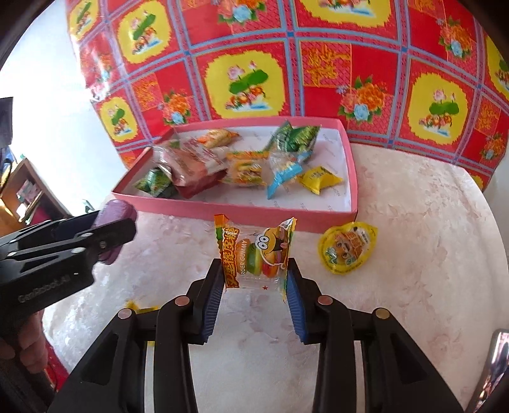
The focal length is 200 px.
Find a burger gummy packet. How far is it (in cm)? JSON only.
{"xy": [253, 255], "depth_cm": 10.7}
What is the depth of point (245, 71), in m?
0.22
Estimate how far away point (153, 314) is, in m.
0.07
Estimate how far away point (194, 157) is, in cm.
19.4
